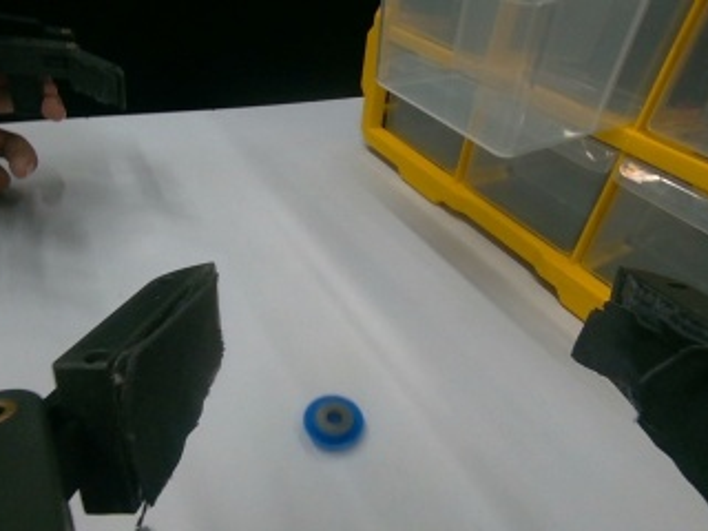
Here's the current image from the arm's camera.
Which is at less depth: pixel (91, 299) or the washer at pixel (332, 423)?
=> washer at pixel (332, 423)
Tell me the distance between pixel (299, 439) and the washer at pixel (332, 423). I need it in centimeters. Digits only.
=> 1.7
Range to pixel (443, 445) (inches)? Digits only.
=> 9.1
